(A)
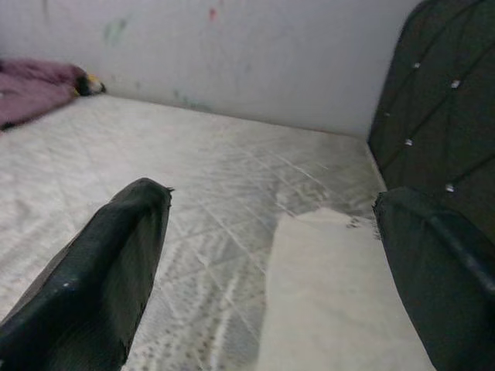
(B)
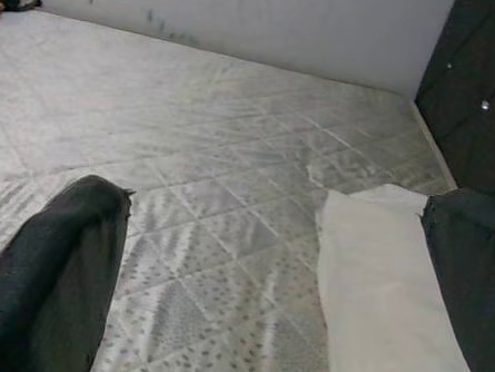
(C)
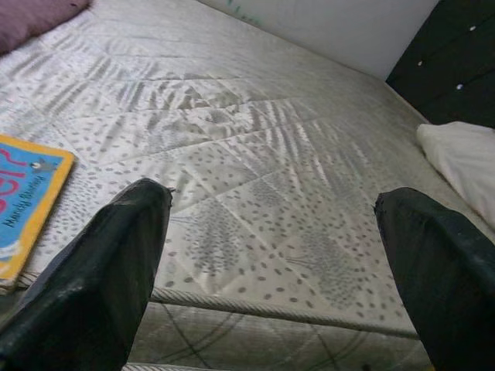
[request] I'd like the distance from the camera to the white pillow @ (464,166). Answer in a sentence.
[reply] The white pillow @ (464,166) appears at a camera distance of 76.0 cm.
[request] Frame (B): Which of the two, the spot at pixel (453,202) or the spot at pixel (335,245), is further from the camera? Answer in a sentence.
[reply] Comparing the spot at pixel (335,245) and the spot at pixel (453,202), the more distant object is the spot at pixel (335,245).
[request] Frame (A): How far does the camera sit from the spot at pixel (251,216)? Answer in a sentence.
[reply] The z-distance from the camera to the spot at pixel (251,216) is 75.6 cm.
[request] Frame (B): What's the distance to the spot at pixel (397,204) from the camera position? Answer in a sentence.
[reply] From the lens, the spot at pixel (397,204) is about 62.9 cm away.
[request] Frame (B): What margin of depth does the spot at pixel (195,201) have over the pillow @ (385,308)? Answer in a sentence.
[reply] Behind the pillow @ (385,308), at a greater camera distance, sits the spot at pixel (195,201), by 26.4 cm.
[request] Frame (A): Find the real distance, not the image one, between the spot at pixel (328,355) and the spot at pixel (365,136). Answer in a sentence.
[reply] The distance of the spot at pixel (328,355) from the spot at pixel (365,136) is about 107.3 cm.
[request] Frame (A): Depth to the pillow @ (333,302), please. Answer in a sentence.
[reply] The depth of the pillow @ (333,302) is 38.6 cm.
